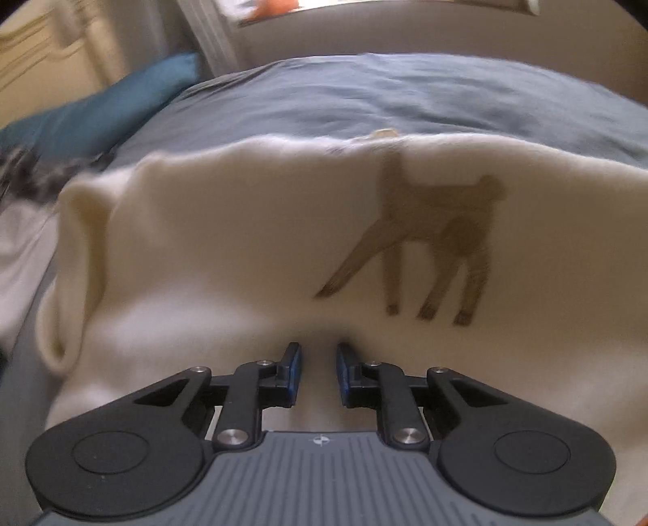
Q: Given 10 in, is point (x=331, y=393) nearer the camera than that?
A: Yes
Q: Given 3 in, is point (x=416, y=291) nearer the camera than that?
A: No
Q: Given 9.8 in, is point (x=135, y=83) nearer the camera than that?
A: No
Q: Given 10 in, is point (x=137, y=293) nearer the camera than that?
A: Yes
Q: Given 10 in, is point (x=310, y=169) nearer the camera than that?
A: Yes
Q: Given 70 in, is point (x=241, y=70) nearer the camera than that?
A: Yes
